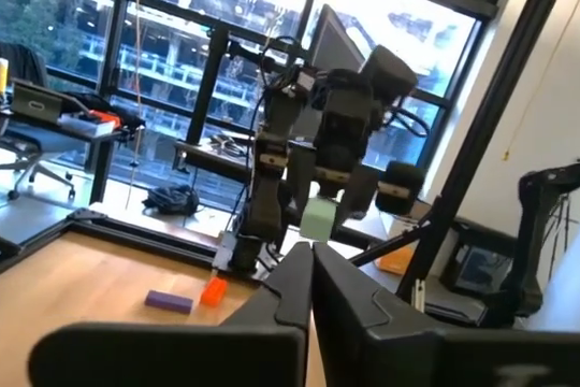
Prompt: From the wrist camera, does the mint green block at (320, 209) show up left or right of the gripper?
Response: Right

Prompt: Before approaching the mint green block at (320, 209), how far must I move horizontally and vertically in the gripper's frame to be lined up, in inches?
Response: Right: 1.4in, down: 3.7in

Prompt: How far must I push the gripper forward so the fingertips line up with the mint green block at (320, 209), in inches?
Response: 10.9in

